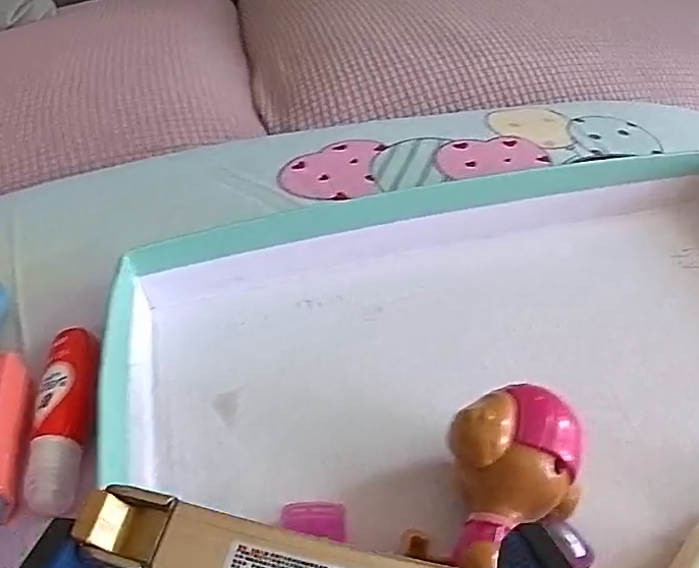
<question>What depth would a depth sensor at the camera report for the teal-rimmed shallow cardboard tray near column 117, row 452? No need to be exact.</question>
<answer>Maybe 18 cm.</answer>
<question>What depth would a depth sensor at the camera report for the pink helmet near column 553, row 424? No need to be exact.</question>
<answer>Maybe 16 cm.</answer>
<question>What depth would a depth sensor at the camera report for the spot at pixel column 632, row 538? No need to be exact.</question>
<answer>Maybe 17 cm.</answer>
<question>What depth would a depth sensor at the camera report for the spot at pixel column 281, row 142? No need to be exact.</question>
<answer>Maybe 36 cm.</answer>
<question>What depth would a depth sensor at the camera report for the red-capped glue stick near column 58, row 414? No need to be exact.</question>
<answer>Maybe 20 cm.</answer>
<question>What depth would a depth sensor at the camera report for the spot at pixel column 522, row 389? No need to be exact.</question>
<answer>Maybe 17 cm.</answer>
<question>What's the distance to the spot at pixel column 394, row 208 from the camera position? No need to be exact.</question>
<answer>Depth: 25 cm.</answer>
